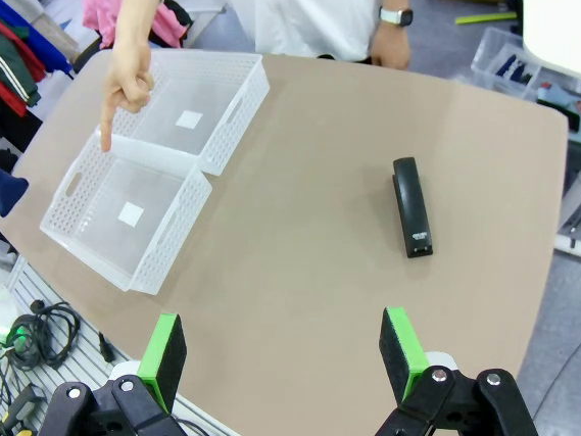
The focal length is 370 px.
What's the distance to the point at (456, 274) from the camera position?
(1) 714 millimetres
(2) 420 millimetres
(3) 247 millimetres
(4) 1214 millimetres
2
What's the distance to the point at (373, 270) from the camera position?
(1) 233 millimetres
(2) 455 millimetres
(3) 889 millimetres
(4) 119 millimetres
2
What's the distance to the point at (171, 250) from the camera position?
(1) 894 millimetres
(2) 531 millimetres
2
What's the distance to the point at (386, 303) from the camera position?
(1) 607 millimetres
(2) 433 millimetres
2
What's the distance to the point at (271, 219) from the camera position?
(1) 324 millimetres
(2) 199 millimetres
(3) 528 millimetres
3
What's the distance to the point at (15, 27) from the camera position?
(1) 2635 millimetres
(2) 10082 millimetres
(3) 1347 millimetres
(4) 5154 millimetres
3
